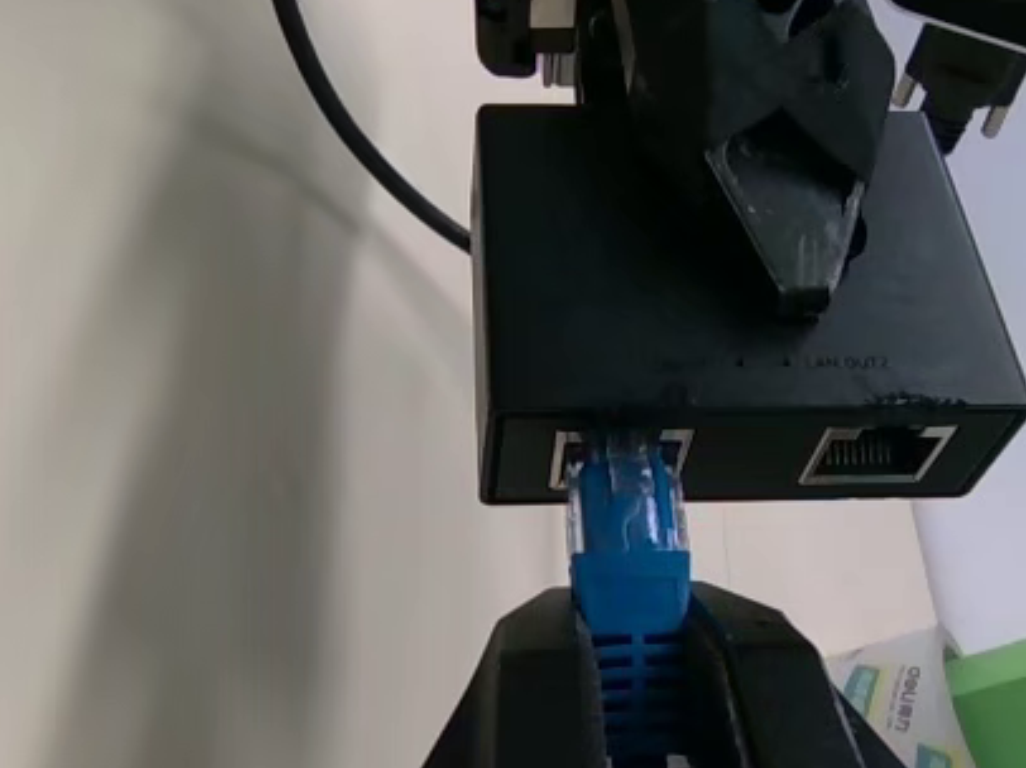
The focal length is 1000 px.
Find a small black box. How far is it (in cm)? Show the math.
Pixel: (622, 319)
Edges: (479, 304), (995, 299)
Size in pixels = sqrt((995 - 479)**2 + (304 - 299)**2) = 516 px
Physical size ~ 5.3 cm
Depth = focal length * physical size / size in pixels = 1000 * 5.3 / 516 = 10.3 cm
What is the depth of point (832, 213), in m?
0.101
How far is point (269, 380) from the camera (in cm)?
20.8
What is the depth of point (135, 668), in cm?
15.6
